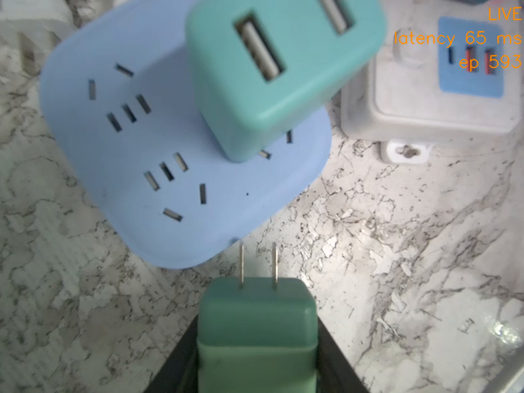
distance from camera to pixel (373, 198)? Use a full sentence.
The camera's distance to pixel (373, 198) comes out to 0.127 m.

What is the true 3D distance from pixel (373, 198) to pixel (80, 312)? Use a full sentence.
The straight-line distance between pixel (373, 198) and pixel (80, 312) is 0.158 m.

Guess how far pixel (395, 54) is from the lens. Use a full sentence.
The camera's distance to pixel (395, 54) comes out to 0.099 m.

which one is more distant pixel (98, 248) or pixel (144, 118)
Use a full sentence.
Of the pair pixel (98, 248) and pixel (144, 118), the one farther out is pixel (98, 248).

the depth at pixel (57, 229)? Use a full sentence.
The distance between the lens and pixel (57, 229) is 0.098 m.

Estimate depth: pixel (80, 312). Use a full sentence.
Looking through the camera, pixel (80, 312) is about 0.098 m away.

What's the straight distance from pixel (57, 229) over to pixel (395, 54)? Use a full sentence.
In the real scene, pixel (57, 229) and pixel (395, 54) are separated by 0.169 m, point to point.

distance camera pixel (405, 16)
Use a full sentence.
The camera sees pixel (405, 16) at a depth of 0.100 m.

